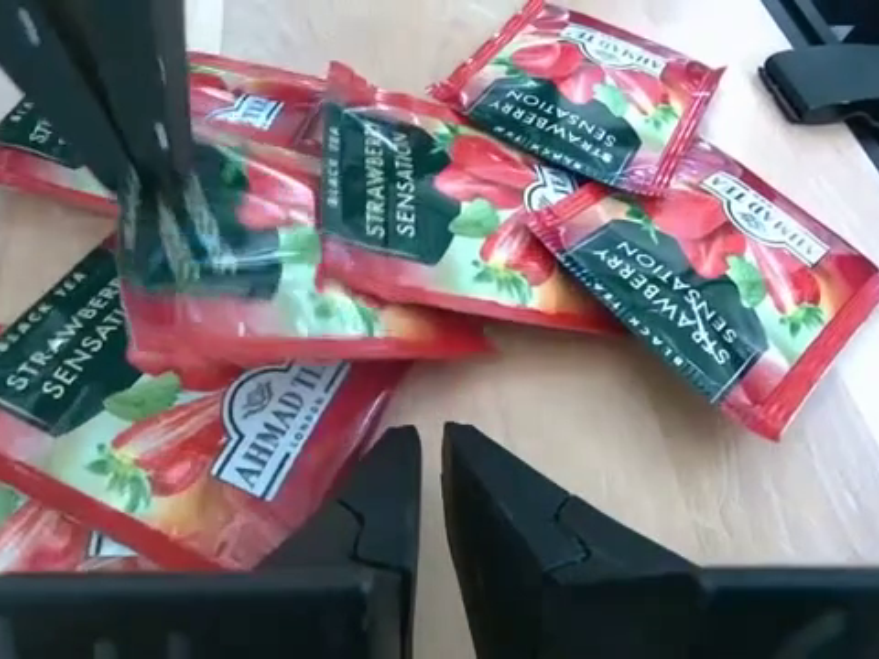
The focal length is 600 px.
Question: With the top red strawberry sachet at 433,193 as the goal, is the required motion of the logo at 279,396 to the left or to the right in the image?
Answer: right

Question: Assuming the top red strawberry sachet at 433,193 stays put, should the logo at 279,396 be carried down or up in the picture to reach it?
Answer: up

